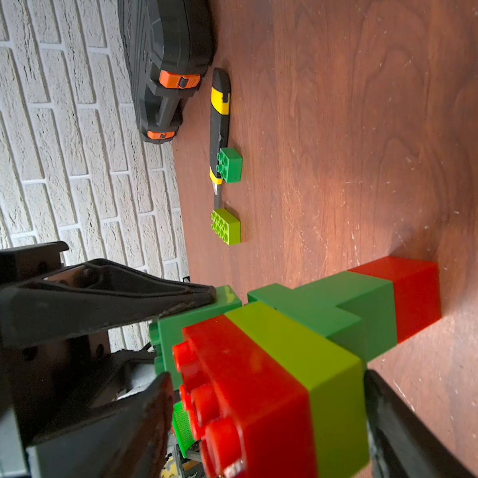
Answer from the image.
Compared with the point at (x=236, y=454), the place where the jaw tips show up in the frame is higher.
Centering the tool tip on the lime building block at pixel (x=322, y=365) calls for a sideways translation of 1.5 centimetres to the right.
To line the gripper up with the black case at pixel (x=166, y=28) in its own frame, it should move 12.1 centimetres to the left and 14.8 centimetres up.
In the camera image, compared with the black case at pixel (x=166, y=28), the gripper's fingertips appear lower.
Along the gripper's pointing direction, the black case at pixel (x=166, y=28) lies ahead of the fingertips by 31.3 centimetres.
